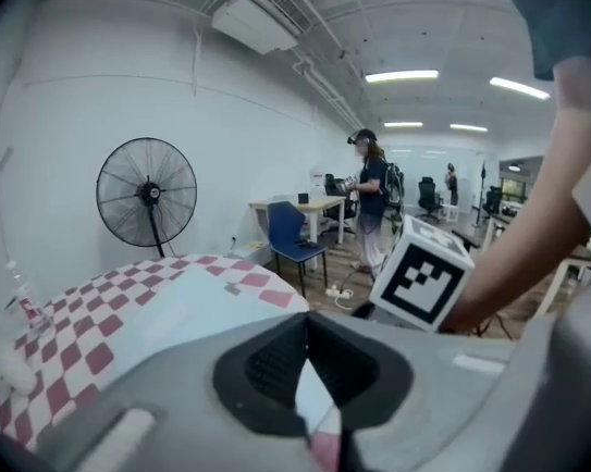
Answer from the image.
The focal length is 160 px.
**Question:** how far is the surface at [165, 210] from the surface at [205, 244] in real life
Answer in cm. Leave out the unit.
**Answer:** 63

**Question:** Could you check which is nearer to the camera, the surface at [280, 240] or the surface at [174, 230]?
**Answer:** surface at [174, 230]

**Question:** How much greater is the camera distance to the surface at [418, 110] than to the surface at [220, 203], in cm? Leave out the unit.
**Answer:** 195

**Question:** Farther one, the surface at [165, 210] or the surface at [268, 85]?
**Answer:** surface at [268, 85]

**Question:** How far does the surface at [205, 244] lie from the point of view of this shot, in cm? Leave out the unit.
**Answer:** 162

